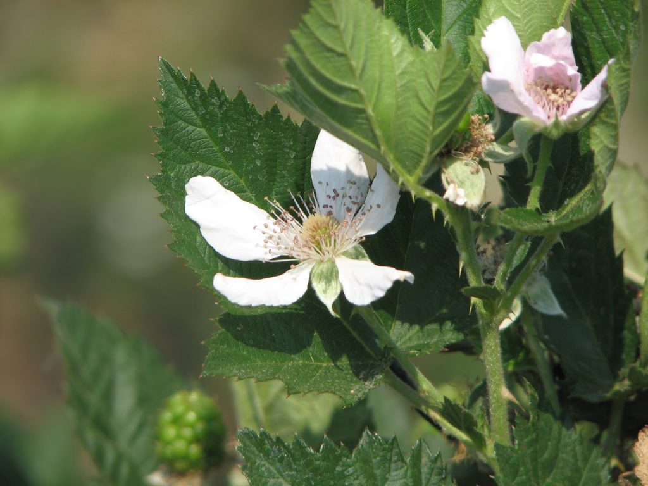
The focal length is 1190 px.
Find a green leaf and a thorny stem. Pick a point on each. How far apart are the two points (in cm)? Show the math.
Green leaf: at (252, 179), depth ≈ 19.2 cm
Thorny stem: at (483, 316), depth ≈ 17.1 cm
Difference in the image plane ≈ 4.0 cm
Depth difference = 19.2 − 17.1 = 2.1 cm
Total distance = √(difference in the image plane² + depth difference²) = √(4.0² + 2.1²) = 4.5 cm
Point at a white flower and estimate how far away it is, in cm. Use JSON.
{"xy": [303, 230], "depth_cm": 19.4}
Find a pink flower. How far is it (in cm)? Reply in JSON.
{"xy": [538, 76], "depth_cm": 17.2}
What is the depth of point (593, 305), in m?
0.20
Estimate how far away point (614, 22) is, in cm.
17.1
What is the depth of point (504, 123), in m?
0.18
